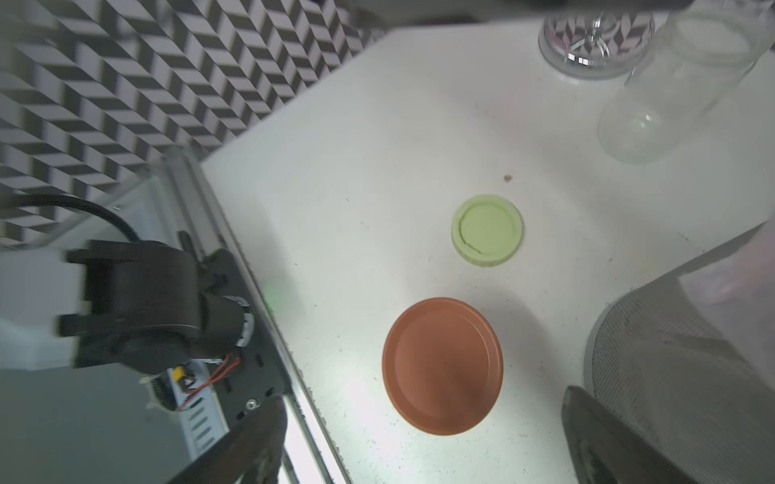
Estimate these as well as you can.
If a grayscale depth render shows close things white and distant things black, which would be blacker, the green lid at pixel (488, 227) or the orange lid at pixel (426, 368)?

the green lid

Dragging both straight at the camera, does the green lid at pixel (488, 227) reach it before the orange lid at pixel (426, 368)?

no

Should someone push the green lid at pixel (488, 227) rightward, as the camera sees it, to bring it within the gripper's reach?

no

